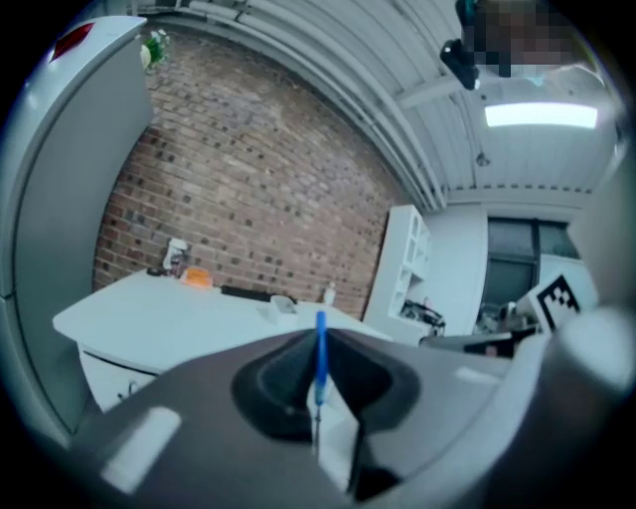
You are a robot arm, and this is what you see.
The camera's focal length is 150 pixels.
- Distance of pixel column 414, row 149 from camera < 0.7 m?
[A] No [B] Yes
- A
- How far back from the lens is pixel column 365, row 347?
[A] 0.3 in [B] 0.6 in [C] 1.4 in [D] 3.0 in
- D
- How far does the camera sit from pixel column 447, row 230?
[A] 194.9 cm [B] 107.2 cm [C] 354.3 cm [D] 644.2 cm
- A
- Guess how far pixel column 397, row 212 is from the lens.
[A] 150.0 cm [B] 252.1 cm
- A
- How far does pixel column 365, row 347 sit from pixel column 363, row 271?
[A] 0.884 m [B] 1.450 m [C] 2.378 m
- B
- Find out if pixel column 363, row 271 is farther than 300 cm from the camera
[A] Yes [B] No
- B
